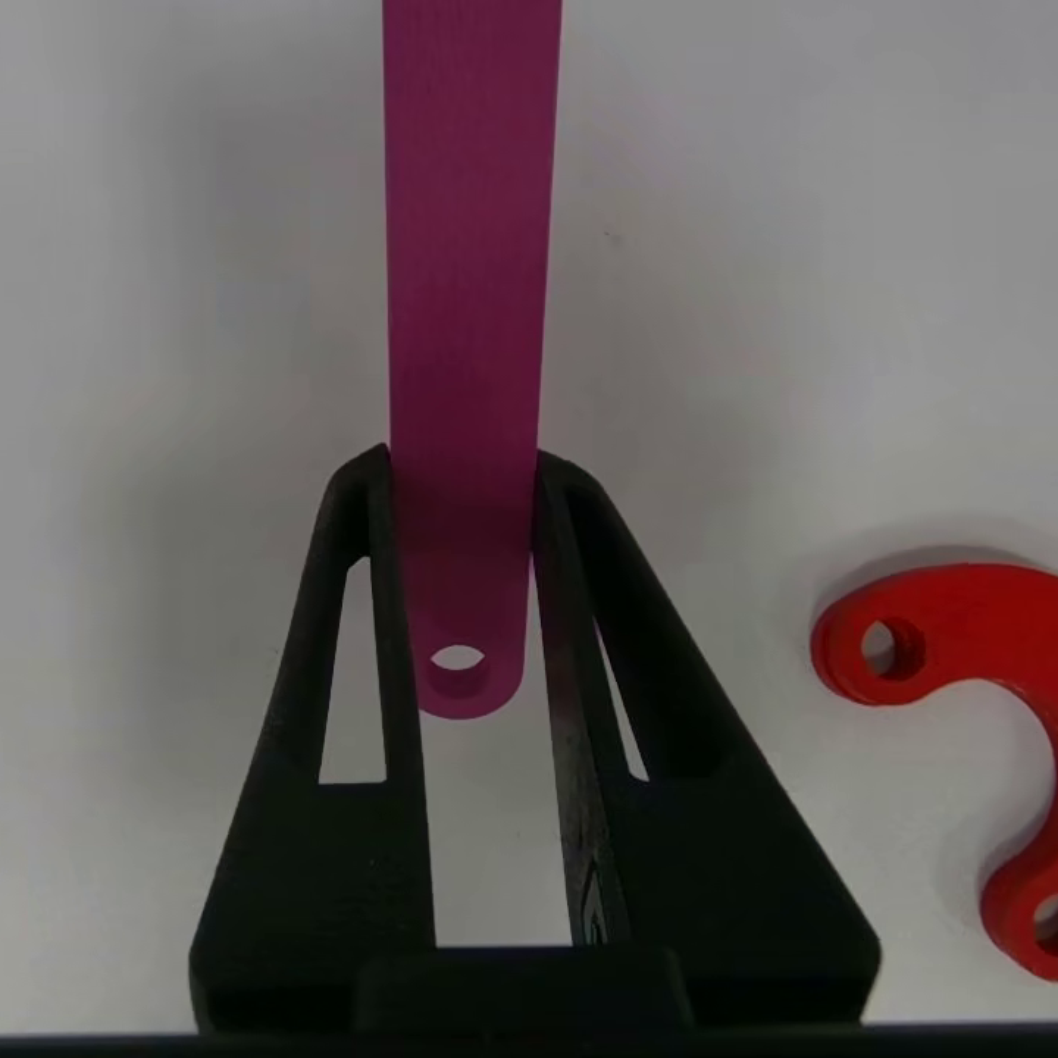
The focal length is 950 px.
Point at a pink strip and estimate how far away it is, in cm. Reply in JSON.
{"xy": [472, 49], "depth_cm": 9.9}
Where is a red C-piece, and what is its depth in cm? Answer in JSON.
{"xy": [988, 622], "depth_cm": 14.7}
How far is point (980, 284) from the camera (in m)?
0.16
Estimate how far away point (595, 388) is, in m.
0.16
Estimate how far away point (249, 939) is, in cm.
6.8
